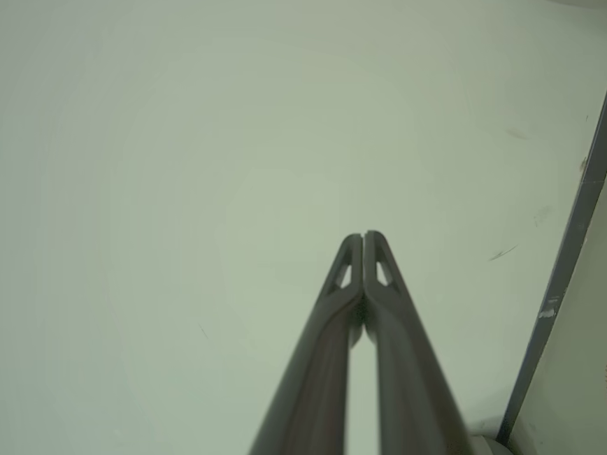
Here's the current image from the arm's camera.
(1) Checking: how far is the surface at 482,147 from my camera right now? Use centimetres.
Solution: 53.1 cm
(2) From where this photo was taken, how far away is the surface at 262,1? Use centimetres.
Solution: 43.0 cm
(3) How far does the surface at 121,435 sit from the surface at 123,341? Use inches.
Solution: 17.0 in
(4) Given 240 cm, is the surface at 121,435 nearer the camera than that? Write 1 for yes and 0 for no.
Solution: 1
